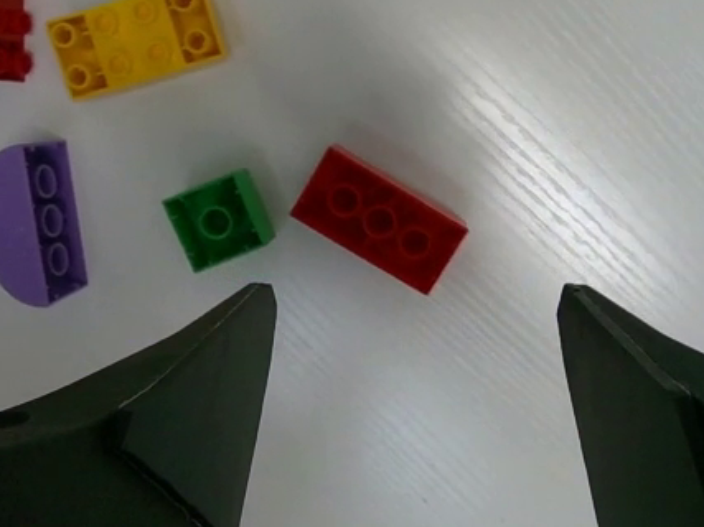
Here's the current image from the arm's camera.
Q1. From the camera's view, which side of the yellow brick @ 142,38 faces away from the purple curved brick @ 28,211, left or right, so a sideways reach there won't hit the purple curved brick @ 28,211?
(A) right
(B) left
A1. A

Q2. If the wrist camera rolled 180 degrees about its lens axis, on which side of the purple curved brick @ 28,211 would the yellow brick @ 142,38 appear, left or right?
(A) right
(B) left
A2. B

